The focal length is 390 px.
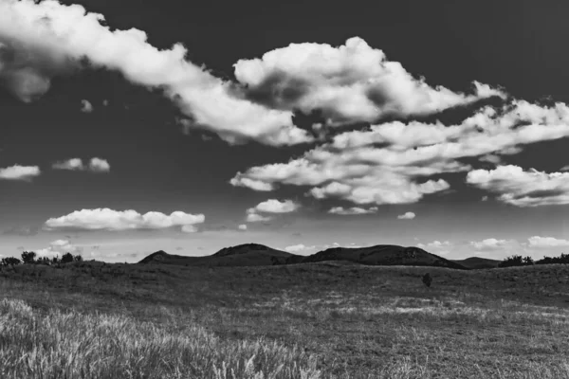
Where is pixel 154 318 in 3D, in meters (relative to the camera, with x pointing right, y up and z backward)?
(-6.02, -5.97, -18.22)

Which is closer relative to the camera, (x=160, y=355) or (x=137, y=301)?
(x=160, y=355)

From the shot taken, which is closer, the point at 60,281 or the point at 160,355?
the point at 160,355

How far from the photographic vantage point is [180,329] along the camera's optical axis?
1435 cm

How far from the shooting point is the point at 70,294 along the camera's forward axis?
2938 cm

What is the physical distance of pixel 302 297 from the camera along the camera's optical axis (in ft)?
130

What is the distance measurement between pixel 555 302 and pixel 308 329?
34.4 m

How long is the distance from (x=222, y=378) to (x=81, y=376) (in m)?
1.21

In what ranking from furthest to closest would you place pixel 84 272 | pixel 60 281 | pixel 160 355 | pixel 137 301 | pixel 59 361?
1. pixel 84 272
2. pixel 60 281
3. pixel 137 301
4. pixel 160 355
5. pixel 59 361

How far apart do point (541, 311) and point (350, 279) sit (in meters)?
28.8

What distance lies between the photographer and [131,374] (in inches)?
136

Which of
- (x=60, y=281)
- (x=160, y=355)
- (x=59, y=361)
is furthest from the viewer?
(x=60, y=281)

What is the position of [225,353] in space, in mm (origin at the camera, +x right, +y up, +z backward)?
(-714, -1981, -4754)

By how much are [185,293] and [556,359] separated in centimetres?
3205

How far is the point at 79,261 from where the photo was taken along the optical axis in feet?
167

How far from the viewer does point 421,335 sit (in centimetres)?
1457

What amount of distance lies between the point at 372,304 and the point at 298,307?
6.49m

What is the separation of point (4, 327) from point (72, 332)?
2.72 feet

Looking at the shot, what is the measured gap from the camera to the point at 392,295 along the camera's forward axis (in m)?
41.3

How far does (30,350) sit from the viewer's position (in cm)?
442

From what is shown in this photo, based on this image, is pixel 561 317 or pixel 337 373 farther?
pixel 561 317

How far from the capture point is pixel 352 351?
11320 mm

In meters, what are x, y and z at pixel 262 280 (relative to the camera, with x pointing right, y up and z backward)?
(-3.02, -12.39, -53.44)
